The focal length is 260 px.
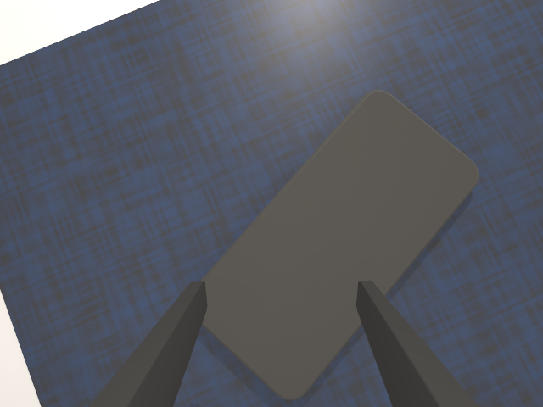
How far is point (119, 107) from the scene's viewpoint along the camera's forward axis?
152 mm

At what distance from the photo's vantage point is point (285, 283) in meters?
0.13

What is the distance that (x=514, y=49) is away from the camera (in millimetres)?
152

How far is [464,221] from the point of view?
0.471 ft

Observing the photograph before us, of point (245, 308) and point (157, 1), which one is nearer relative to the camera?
point (245, 308)

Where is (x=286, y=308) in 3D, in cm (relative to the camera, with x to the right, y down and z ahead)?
(0.8, 5.3, 13.3)

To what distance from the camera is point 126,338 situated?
14.1cm

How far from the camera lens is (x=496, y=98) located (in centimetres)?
14.9

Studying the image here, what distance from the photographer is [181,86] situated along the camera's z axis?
153 mm

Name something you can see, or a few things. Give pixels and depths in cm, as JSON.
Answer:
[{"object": "phone", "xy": [333, 242], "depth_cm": 13.5}]

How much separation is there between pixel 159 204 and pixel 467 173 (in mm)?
167

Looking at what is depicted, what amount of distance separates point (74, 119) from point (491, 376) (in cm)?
26.9

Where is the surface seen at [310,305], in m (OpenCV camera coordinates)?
(0.020, 0.052, 0.133)

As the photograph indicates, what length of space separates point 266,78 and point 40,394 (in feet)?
0.69

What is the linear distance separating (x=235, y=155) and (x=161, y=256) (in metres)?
0.07

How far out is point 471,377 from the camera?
0.447ft
